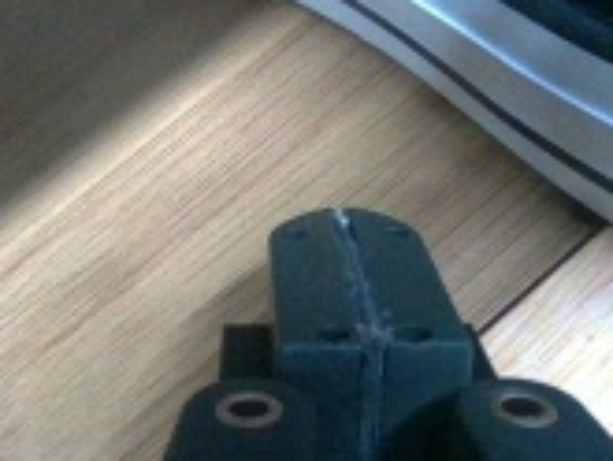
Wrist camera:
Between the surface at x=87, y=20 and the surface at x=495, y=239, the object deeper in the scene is the surface at x=87, y=20.
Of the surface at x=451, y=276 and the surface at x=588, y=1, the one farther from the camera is the surface at x=451, y=276.
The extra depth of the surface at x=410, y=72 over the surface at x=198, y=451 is 6.6 cm.
